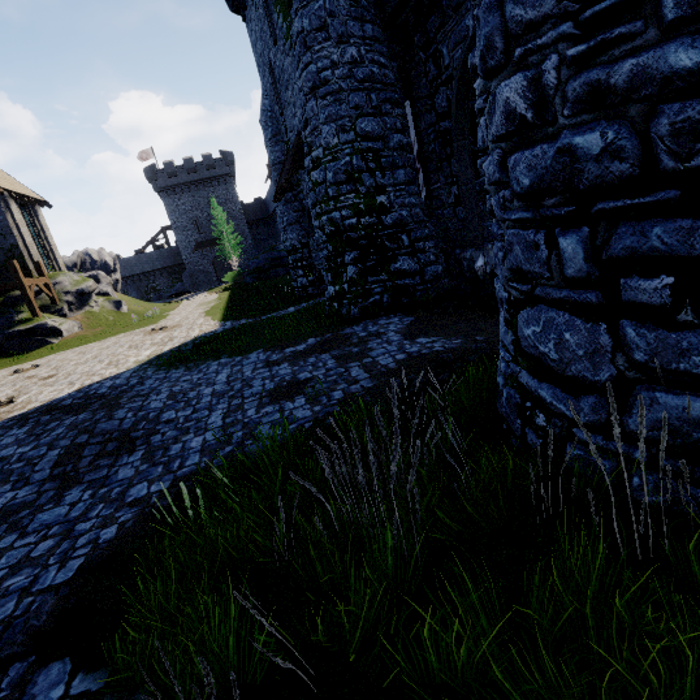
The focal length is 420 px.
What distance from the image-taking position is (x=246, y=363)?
11.1 meters

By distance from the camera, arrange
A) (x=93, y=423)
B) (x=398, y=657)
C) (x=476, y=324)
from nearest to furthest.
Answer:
(x=398, y=657) < (x=93, y=423) < (x=476, y=324)

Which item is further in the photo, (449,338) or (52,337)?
(52,337)

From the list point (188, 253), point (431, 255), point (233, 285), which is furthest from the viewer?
point (188, 253)

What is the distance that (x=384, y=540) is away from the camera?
3.36 metres

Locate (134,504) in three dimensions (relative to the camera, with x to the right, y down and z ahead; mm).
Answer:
(-2744, 1972, 5355)

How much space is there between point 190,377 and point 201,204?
181ft

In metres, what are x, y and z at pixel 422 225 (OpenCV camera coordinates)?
(2.35, -4.01, 13.47)

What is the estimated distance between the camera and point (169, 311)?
30167 mm

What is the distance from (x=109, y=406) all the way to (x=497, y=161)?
8.98 metres

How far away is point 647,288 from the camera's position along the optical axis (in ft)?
9.43

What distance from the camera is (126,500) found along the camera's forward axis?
5512 millimetres

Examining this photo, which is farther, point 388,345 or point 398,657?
point 388,345

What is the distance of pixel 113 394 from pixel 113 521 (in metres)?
6.33

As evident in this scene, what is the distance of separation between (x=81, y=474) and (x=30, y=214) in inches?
1279

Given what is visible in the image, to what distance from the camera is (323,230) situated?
13.7m

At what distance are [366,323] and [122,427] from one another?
6817 mm

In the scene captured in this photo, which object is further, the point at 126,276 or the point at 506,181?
the point at 126,276

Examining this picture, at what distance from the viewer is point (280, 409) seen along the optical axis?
7.29 metres

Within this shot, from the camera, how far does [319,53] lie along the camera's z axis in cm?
1209

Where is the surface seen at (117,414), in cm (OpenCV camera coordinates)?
(-473, 132, 859)

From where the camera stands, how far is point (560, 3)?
2888 millimetres

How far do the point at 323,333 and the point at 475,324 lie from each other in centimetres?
442
